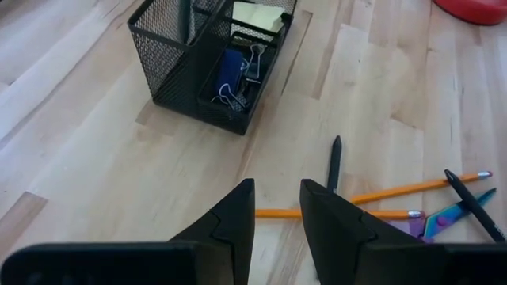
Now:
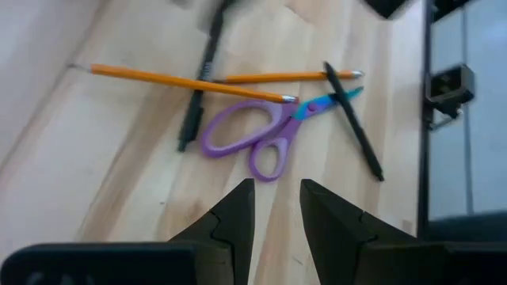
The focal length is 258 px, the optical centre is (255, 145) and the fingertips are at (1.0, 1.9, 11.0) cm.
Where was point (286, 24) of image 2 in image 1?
[395, 136]
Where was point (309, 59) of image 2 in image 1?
[425, 167]
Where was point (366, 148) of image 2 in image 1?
out of view
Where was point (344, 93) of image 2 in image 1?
[473, 199]
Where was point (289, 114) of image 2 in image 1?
[418, 232]
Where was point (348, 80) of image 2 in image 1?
[474, 182]
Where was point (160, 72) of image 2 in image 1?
[292, 205]
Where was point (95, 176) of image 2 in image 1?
out of view
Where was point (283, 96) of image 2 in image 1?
[408, 213]
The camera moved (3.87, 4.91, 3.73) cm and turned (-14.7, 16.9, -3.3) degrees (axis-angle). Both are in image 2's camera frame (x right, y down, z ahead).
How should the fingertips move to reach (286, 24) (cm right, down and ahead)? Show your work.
Same point in image 1: (395, 136)
Lens distortion: small
Without the rotation = (395, 136) rotated by (14.7, -16.9, 3.3) degrees = (313, 77)
Parallax in y = 77 − 24 = 53 px
Pixels from centre = 77 − 145 = -68 px
Depth = (focal length × move down − pixels from centre × move ahead) ÷ parallax = (258 × 4.91 − (-68) × 3.73) ÷ 53 = (1266.78 − (-253.64)) ÷ 53 = 1520.42 ÷ 53 = 28.7 cm
Right of the camera = (x − centre x) × depth ÷ focal length = (286 − 255) × 28.7 ÷ 258 = 3.4 cm
Down from the camera = (y − centre y) × depth ÷ focal length = (24 − 145) × 28.7 ÷ 258 = -13.5 cm
Offset = (right, down, depth) − fingertips = (3.4, -13.5, 28.7) − (1.0, 1.9, 11.0) = (2.4, -15.4, 17.7) cm
Would the fingertips close on that exact spot? no
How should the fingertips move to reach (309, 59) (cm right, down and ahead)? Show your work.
Same point in image 1: (425, 167)
Lens distortion: small
Without the rotation = (425, 167) rotated by (14.7, -16.9, 3.3) degrees = (332, 108)
Parallax in y = 108 − 59 = 49 px
Pixels from centre = 108 − 145 = -37 px
Depth = (focal length × move down − pixels from centre × move ahead) ÷ parallax = (258 × 4.91 − (-37) × 3.73) ÷ 49 = (1266.78 − (-138.01)) ÷ 49 = 1404.79 ÷ 49 = 28.7 cm
Right of the camera = (x − centre x) × depth ÷ focal length = (309 − 255) × 28.7 ÷ 258 = 6.0 cm
Down from the camera = (y − centre y) × depth ÷ focal length = (59 − 145) × 28.7 ÷ 258 = -9.6 cm
Offset = (right, down, depth) − fingertips = (6.0, -9.6, 28.7) − (1.0, 1.9, 11.0) = (5.0, -11.5, 17.7) cm
Would the fingertips close on that exact spot? no
